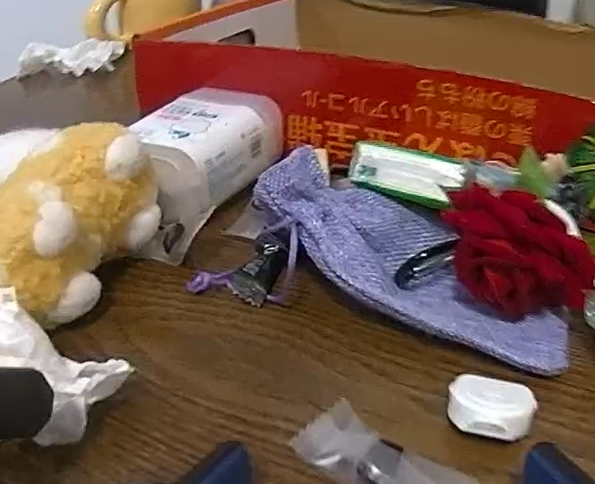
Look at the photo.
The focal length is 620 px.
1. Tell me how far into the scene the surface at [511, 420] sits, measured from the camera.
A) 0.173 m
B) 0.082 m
A
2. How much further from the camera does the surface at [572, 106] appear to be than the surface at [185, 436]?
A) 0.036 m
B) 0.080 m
B
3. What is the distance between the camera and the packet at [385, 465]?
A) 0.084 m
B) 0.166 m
B
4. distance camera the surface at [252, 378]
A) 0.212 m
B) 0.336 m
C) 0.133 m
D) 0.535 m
A
